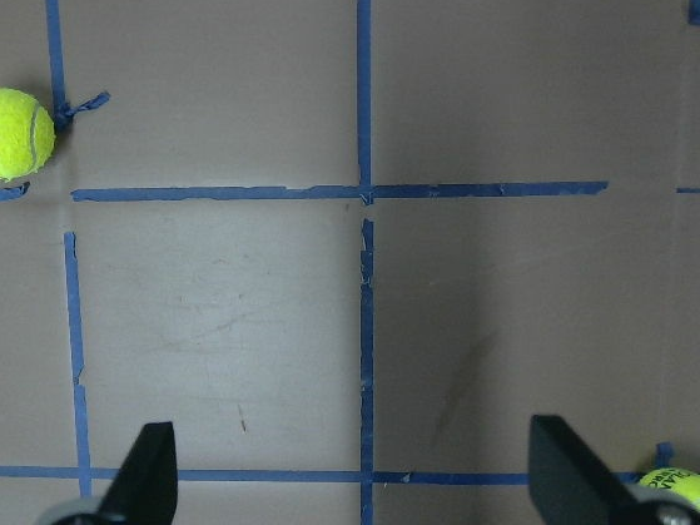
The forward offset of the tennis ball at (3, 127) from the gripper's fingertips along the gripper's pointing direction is 257 millimetres.
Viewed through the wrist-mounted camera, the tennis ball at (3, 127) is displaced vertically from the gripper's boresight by 100 millimetres up.
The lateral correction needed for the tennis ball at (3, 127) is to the left.
